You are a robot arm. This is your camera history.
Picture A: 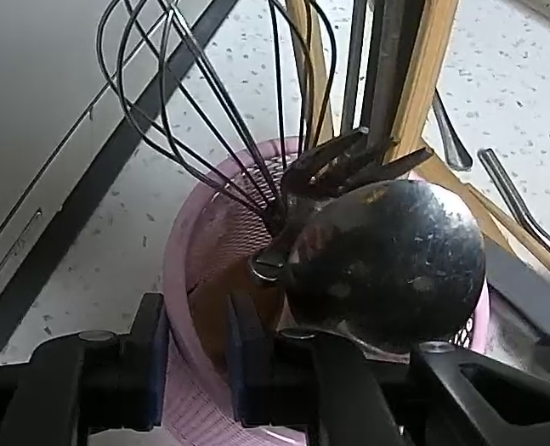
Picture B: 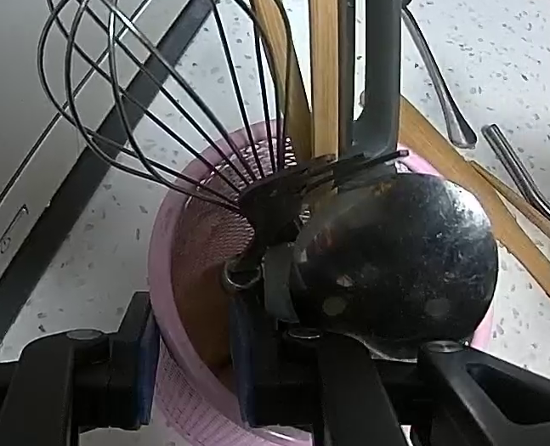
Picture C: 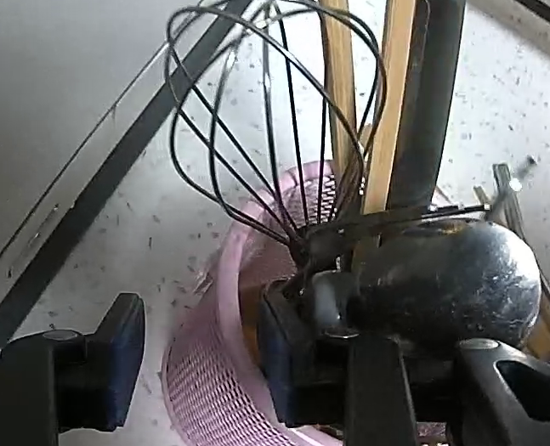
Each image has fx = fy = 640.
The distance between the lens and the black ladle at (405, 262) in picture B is 3.9 inches.
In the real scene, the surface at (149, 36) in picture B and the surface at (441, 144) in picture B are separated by 5.4 inches, point to point.
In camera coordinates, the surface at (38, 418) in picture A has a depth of 2.9 inches.
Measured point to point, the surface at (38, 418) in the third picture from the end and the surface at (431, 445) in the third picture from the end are 2.1 inches apart.
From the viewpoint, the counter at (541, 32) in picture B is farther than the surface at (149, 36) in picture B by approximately 4.2 inches.
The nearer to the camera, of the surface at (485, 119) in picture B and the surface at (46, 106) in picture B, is the surface at (46, 106) in picture B.
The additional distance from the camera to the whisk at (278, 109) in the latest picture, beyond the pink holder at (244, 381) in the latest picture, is 5.9 inches.
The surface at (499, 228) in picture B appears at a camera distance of 10.5 inches.
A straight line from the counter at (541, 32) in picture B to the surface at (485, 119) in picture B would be 3.5 inches long.
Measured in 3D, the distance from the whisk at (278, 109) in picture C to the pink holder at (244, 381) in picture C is 6.9 inches.
